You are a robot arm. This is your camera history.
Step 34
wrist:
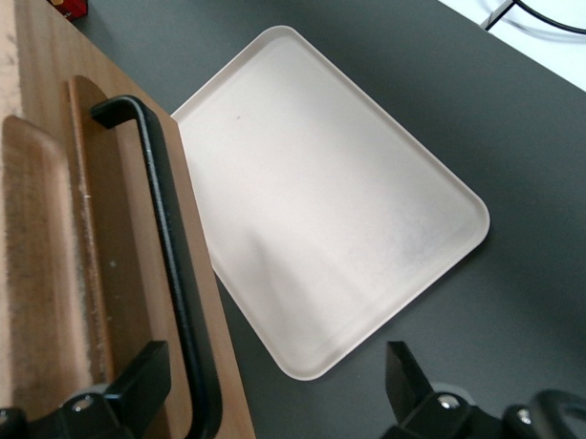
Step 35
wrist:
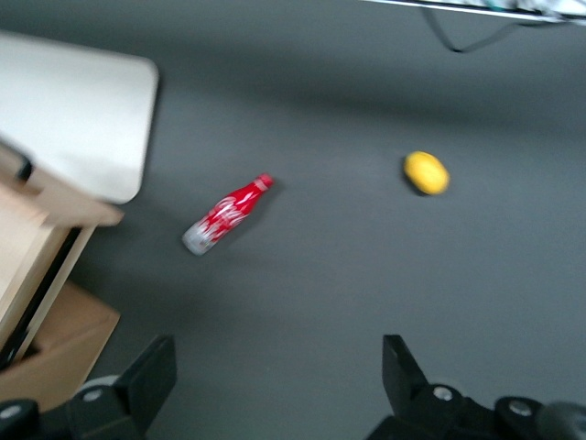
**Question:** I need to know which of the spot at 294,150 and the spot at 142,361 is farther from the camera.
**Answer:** the spot at 294,150

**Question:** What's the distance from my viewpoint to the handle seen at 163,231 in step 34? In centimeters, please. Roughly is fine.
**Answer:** 17 centimeters

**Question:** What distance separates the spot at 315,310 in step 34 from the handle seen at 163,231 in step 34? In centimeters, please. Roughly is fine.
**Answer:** 26 centimeters

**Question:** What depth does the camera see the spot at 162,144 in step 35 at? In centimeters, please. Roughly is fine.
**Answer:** 68 centimeters

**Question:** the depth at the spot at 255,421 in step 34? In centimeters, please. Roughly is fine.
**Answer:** 39 centimeters

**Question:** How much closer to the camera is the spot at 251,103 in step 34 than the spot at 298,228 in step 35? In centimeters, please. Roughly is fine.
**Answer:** 18 centimeters

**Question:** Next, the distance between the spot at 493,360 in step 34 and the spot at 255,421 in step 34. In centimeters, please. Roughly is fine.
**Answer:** 25 centimeters

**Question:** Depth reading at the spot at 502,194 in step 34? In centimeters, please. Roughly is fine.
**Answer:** 38 centimeters

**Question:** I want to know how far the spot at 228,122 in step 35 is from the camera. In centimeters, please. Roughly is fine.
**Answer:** 67 centimeters

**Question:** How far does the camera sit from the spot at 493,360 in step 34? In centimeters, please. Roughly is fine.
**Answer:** 35 centimeters

